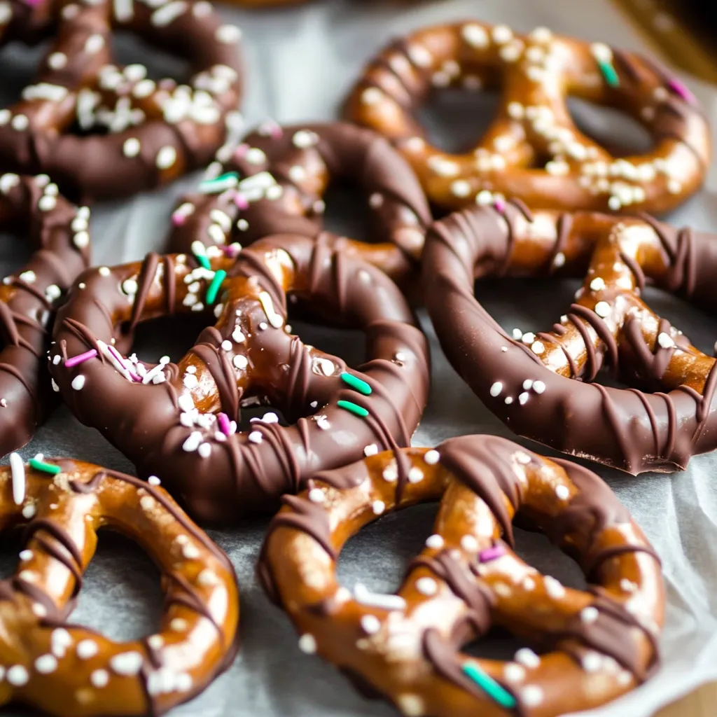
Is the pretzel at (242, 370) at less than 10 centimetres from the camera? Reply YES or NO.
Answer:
NO
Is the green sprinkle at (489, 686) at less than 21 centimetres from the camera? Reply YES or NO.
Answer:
YES
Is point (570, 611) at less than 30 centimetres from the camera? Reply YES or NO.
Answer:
YES
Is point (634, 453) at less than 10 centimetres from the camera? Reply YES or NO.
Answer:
NO
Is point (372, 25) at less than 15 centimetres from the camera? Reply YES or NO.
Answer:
NO
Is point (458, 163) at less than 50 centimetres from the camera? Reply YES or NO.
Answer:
YES
